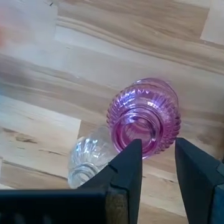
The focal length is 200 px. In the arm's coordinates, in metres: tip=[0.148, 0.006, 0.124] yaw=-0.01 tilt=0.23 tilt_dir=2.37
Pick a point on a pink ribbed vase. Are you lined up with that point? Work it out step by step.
Pink ribbed vase: at (143, 116)
Spot straight below the gripper: (162, 136)
Gap right in the image ~ -0.013 m
Gap up in the image ~ 0.011 m
Image right, in the arm's axes = (cos(yaw), sin(yaw)) = (cos(-0.01), sin(-0.01)) = (1.000, -0.010)
Image up, in the arm's axes = (-sin(yaw), cos(yaw)) = (0.010, 1.000)
Move = gap right * image right + gap up * image up = -0.013 * (1.000, -0.010) + 0.011 * (0.010, 1.000) = (-0.013, 0.011) m
New position = tip + move = (0.148, 0.006) + (-0.013, 0.011) = (0.135, 0.017) m
Distance to move = sqrt((-0.013)**2 + 0.011**2) = 0.017 m
Lined up (within 0.02 m)? 0.017 < 0.02, so yes
